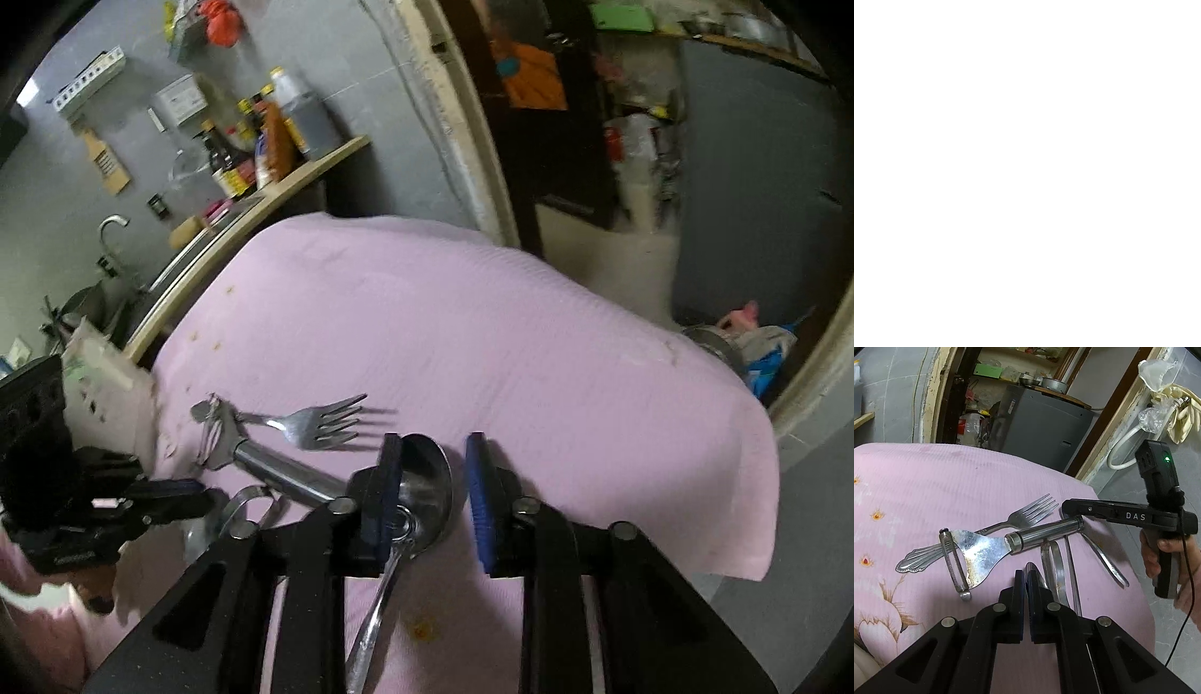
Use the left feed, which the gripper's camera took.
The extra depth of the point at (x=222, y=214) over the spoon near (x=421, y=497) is 63.7 cm.
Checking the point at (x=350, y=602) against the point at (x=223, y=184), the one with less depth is the point at (x=350, y=602).
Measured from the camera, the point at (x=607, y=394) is 10.5 cm away.
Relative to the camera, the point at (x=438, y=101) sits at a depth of 40.8 cm.
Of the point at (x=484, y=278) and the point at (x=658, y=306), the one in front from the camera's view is the point at (x=484, y=278).
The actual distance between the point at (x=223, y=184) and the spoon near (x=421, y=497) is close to 97.8 cm.
